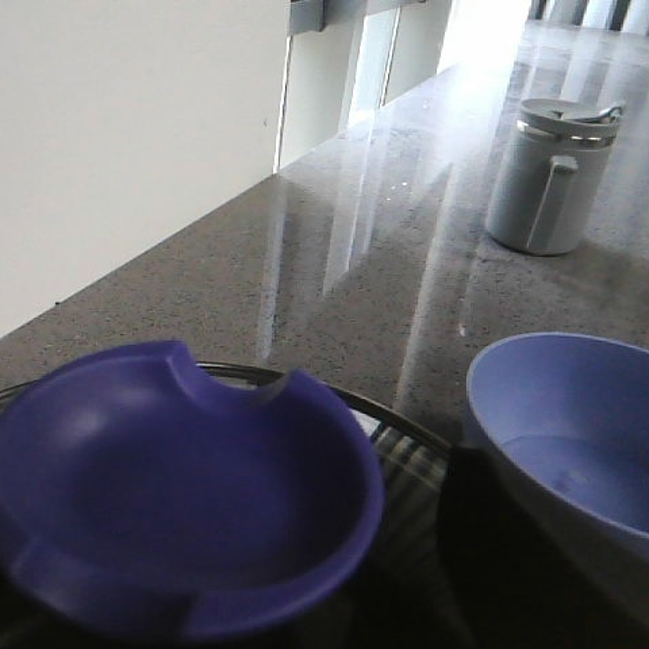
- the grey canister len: 136 mm
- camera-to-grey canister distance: 560 mm
